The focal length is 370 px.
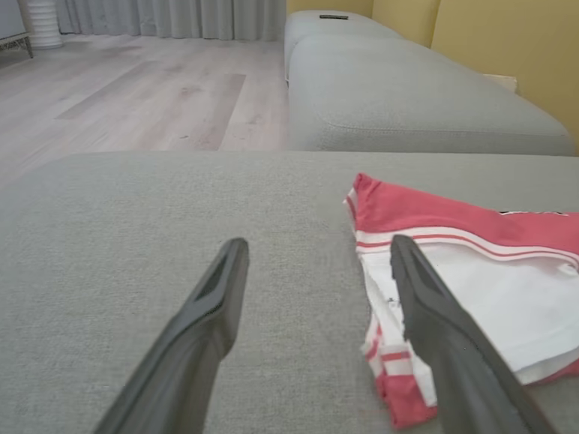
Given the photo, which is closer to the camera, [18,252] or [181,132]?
[18,252]

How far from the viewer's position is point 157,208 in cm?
34.2

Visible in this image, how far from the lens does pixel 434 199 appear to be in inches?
11.64

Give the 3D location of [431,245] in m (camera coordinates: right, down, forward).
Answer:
(0.106, 0.021, 0.267)

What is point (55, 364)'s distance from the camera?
214mm

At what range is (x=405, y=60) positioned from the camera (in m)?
1.033

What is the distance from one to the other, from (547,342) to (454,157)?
0.302 m

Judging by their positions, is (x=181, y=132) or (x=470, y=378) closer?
(x=470, y=378)

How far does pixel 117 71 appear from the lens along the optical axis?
2304 mm

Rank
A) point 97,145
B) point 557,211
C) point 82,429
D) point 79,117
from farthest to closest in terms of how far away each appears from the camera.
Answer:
point 79,117 > point 97,145 > point 557,211 > point 82,429

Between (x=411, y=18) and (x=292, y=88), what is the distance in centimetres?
101.8

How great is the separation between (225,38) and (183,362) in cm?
390.5

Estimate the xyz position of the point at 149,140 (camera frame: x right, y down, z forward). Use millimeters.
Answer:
(-528, -291, 1426)

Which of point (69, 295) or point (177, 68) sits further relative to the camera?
point (177, 68)

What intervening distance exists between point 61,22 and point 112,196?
404.6 centimetres

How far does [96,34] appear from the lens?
11.462 ft

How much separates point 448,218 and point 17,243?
13.77 inches

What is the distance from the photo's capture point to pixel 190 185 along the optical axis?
1.253 feet

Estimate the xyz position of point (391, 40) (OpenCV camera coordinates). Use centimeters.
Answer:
(37.8, -65.8, 133.1)

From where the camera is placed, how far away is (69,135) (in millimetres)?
1449

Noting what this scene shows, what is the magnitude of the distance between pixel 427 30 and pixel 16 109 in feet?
6.130

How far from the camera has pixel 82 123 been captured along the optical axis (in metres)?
1.563

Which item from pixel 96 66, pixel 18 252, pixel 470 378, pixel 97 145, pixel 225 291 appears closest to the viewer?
pixel 470 378
